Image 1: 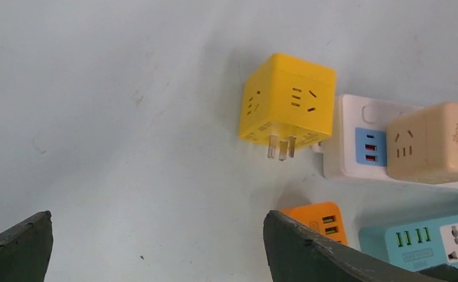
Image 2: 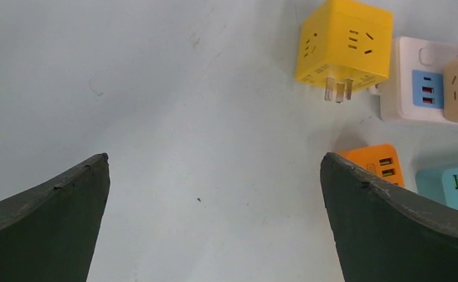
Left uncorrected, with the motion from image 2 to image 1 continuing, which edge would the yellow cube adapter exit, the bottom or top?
bottom

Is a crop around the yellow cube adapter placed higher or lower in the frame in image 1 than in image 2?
lower

